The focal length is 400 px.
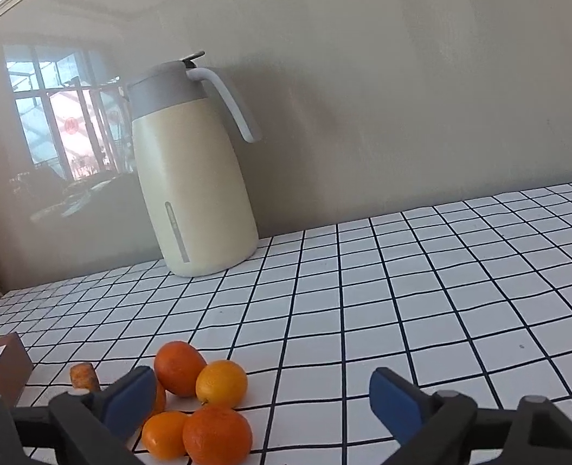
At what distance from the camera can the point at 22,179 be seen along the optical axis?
2.114 ft

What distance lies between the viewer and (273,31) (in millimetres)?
531

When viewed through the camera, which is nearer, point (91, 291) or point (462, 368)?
point (462, 368)

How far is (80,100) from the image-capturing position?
1.932 ft

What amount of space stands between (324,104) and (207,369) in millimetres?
421

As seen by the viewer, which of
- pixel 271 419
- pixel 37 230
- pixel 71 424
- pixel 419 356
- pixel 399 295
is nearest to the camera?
pixel 71 424

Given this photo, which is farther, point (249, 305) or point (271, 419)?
point (249, 305)

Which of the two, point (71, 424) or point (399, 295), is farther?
point (399, 295)

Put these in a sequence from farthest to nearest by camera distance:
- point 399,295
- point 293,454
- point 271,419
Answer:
point 399,295, point 271,419, point 293,454

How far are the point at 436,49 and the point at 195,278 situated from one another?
0.46 meters

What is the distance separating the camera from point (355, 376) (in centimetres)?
25.8

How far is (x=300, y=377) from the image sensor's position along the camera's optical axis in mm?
271

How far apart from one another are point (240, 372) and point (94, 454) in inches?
8.05

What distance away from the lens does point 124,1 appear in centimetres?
53.2

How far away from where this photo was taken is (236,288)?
0.45 meters

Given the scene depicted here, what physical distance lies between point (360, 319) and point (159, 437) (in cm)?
18.7

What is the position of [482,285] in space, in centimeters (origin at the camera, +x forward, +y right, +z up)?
(32.6, 17.4, -4.2)

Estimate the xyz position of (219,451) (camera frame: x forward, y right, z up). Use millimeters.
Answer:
(191, -35, -116)

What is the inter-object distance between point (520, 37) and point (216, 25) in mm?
453

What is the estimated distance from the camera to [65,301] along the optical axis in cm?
54.7

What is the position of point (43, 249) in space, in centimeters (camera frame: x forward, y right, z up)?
(68.3, -46.7, -2.2)

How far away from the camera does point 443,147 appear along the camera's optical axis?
55.3 cm

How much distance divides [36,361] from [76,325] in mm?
81
